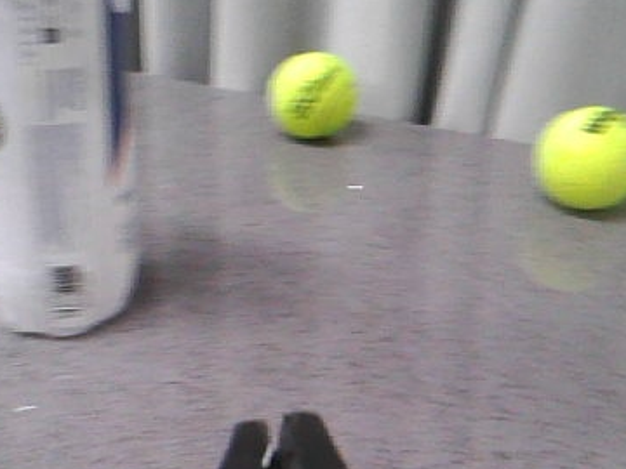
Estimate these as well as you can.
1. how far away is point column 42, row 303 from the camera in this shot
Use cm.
41.1 centimetres
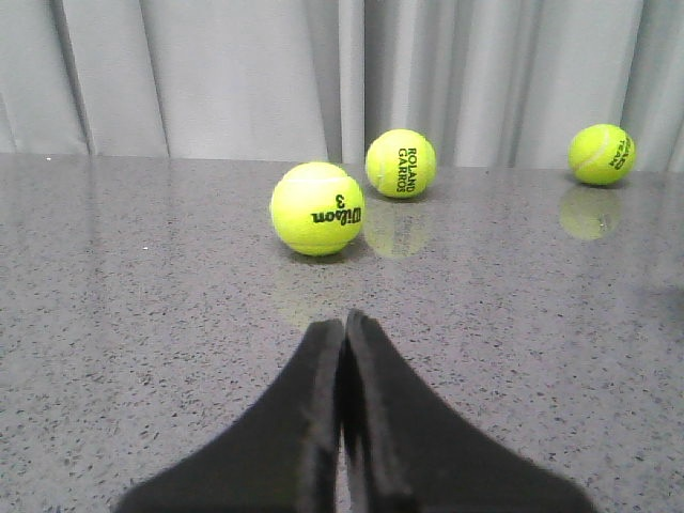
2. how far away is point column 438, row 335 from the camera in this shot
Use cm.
29.0 centimetres
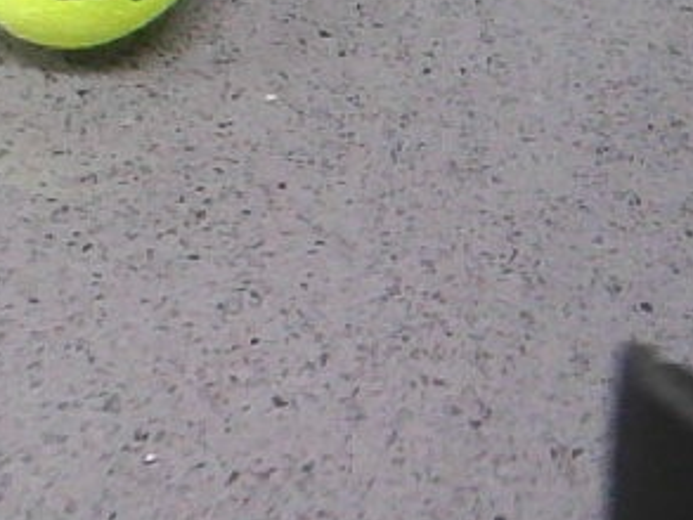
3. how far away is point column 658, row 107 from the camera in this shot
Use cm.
33.6 centimetres
